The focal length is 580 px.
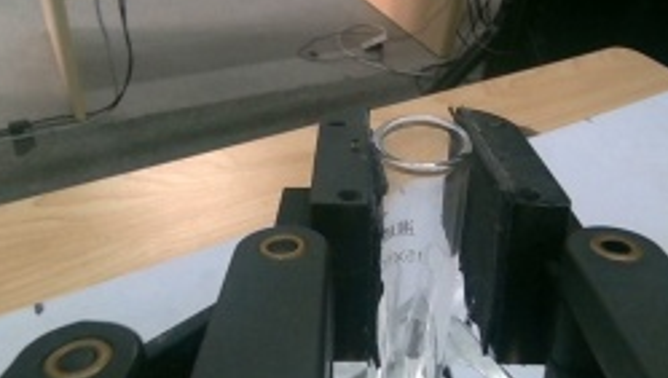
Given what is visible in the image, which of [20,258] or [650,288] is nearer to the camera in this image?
[650,288]

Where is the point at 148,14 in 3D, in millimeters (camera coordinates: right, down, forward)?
(-651, -616, 2035)

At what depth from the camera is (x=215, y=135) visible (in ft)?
5.040

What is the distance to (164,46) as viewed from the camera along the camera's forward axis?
1868mm

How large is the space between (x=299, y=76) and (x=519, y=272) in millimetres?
1759

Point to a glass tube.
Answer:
(414, 258)

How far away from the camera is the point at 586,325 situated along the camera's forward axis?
0.067 meters

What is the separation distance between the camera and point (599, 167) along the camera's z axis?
16.04 inches

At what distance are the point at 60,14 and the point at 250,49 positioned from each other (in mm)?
650

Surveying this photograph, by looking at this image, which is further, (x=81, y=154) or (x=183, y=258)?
(x=81, y=154)

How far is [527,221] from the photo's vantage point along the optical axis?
3.14 inches

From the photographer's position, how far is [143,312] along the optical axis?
0.939 feet

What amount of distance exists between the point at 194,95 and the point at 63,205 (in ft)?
4.442

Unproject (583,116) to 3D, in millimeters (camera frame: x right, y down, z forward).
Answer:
(217, -63, 494)

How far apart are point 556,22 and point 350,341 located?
152.0cm

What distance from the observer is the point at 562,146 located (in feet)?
1.386

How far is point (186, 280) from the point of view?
30.3 cm

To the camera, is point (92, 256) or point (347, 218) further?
point (92, 256)
